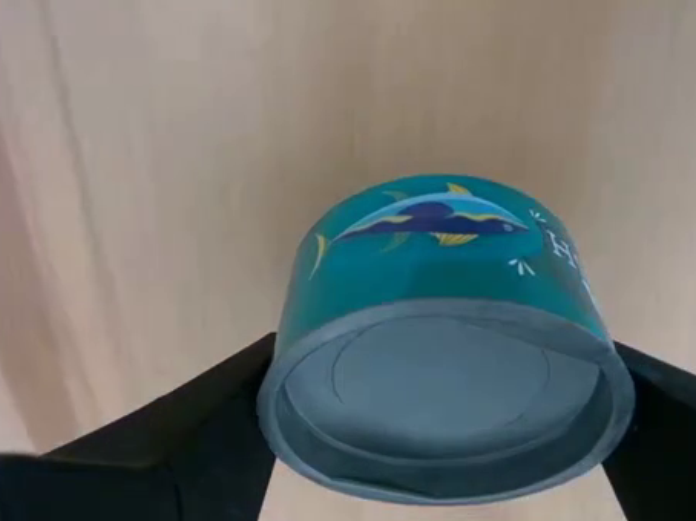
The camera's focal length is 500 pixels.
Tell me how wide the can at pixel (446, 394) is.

Around 5.2cm.

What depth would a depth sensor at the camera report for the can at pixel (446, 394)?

Around 9.6cm.

